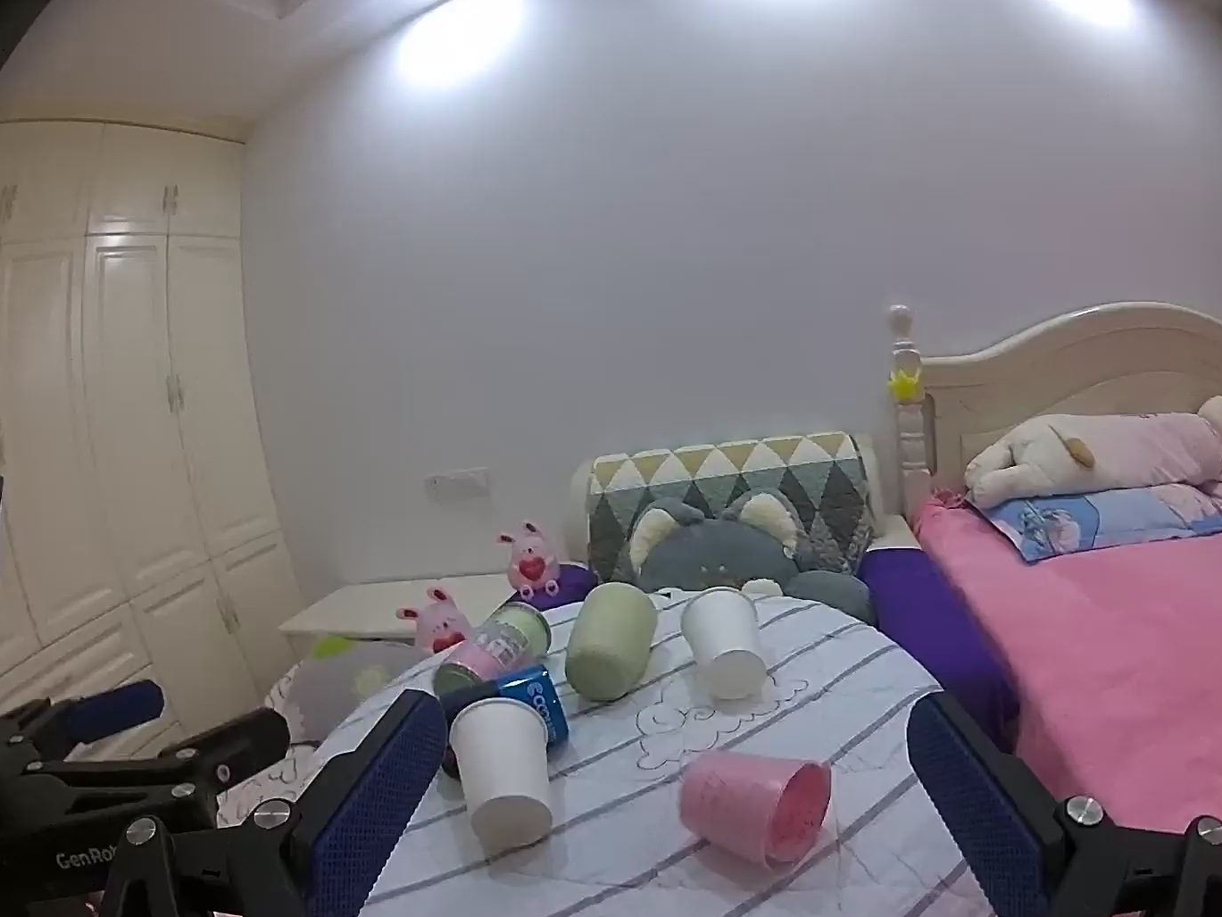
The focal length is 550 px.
<question>Measuring distance in pixels from the image's bottom edge, which of the large white paper cup at column 721, row 622 or the pink cup at column 761, row 808 is closer?
[1] the large white paper cup [2] the pink cup</question>
<answer>2</answer>
<question>If the camera fired its flash, would the pink cup at column 761, row 808 catch more of that light than the large white paper cup at column 721, row 622?
[1] yes [2] no</question>
<answer>1</answer>
<question>Moving straight from the camera at a steady speed, which of the pink cup at column 761, row 808 or the large white paper cup at column 721, row 622 would be reached later?
[1] the large white paper cup [2] the pink cup</question>
<answer>1</answer>
